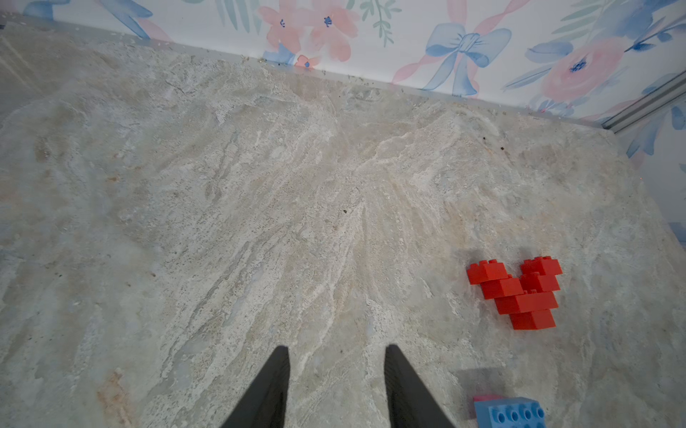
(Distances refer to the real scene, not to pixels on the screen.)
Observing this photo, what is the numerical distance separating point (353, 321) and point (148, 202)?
0.253 meters

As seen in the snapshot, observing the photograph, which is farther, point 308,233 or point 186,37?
point 186,37

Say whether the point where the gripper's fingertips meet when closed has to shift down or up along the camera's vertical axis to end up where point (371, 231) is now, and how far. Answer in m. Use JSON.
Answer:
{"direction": "up", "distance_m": 0.033}

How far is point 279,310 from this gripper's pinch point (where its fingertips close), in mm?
172

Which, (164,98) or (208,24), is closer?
(164,98)

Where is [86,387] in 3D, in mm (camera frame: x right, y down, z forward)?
(-206, 130, 196)

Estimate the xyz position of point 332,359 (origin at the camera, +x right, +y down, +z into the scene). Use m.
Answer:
(-0.006, 0.136, 0.245)

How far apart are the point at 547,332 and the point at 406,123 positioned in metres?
0.343

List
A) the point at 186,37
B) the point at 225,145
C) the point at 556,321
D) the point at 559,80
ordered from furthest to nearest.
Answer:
the point at 559,80
the point at 186,37
the point at 556,321
the point at 225,145

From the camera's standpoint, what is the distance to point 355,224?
12.17 inches

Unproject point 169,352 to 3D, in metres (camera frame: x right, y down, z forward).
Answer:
(-0.152, 0.114, 0.217)

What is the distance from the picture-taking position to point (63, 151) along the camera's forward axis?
0.258 metres

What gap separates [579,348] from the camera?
321 mm

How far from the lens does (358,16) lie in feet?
1.161

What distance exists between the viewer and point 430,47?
1.318 feet

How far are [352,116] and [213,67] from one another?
0.214m

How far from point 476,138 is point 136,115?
514mm

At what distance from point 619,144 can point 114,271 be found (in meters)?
0.934

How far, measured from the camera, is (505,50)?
41.7 centimetres

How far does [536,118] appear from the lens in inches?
19.88

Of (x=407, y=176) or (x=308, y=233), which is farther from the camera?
(x=407, y=176)

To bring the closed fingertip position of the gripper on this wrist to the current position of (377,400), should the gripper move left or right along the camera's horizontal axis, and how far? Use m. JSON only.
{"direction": "right", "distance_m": 0.040}

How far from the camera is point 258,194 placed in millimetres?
293

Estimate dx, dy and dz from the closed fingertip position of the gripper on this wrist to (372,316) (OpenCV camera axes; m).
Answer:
(0.039, 0.054, 0.176)

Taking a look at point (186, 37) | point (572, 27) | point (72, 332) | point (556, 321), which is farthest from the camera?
point (572, 27)

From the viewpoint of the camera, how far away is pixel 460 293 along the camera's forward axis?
0.308 meters

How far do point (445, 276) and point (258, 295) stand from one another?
0.230 metres
